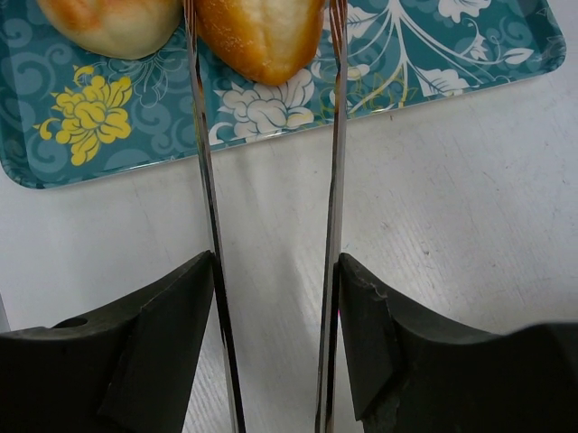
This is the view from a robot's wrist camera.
Question: Tell me the distance between the camera and the bun located at x=113, y=22. Tell me briefly.
Answer: Close to 196 mm.

Question: If you measured straight from the oval roll located at x=263, y=31 to the bun located at x=113, y=22 with a ruler, what would you get? Tell me briefly.
Answer: About 85 mm, straight-line.

Question: The oval roll located at x=263, y=31 is how far from the camera? Tell me briefly.
Answer: Roughly 195 mm from the viewpoint.

Question: In the actual world, pixel x=262, y=404 is how far from pixel x=422, y=229? Tell me briefly.
Answer: approx 145 mm

Question: What distance is pixel x=349, y=299 from the camera at? Answer in a sentence.
Answer: It's about 119 mm away.

Question: Pixel x=242, y=329 or pixel x=133, y=337, which one's closer? Answer in a sentence.
Answer: It's pixel x=133, y=337.

